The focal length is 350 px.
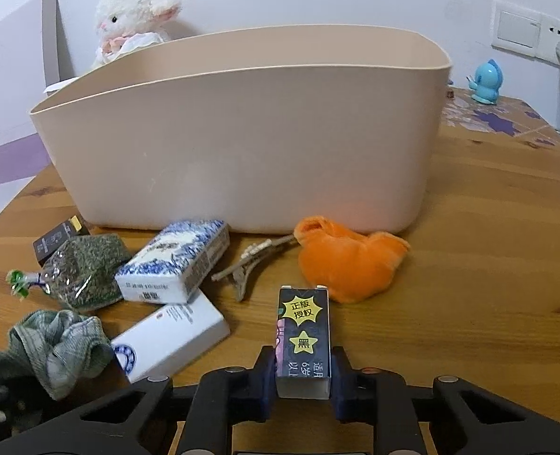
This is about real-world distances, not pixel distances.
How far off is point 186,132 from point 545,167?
361 mm

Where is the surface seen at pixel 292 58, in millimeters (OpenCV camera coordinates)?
(10, -175, 335)

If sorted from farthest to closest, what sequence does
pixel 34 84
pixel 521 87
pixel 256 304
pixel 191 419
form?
pixel 34 84
pixel 521 87
pixel 256 304
pixel 191 419

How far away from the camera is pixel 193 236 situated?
211mm

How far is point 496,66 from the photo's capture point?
42.0 cm

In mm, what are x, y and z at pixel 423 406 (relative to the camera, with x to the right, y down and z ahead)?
(38, 47, 80)

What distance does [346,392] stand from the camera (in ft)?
0.293

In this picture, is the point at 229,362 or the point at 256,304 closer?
the point at 229,362

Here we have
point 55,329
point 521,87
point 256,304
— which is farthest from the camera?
point 521,87

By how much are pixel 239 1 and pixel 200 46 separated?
24.4 centimetres

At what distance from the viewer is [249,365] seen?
169 mm

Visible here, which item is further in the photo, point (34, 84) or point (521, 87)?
point (34, 84)

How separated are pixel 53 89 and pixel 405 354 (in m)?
0.548

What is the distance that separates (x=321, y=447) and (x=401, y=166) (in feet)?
0.492

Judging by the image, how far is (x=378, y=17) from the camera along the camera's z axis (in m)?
0.482

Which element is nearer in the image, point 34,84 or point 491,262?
point 491,262

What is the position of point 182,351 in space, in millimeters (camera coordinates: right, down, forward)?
(-50, 61, 166)

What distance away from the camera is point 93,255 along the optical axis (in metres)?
0.204

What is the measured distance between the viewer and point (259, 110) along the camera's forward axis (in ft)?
0.565

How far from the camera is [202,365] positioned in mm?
172

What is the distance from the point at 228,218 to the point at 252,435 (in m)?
0.137

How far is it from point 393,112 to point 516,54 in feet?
1.690

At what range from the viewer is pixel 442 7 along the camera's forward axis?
1.454 ft
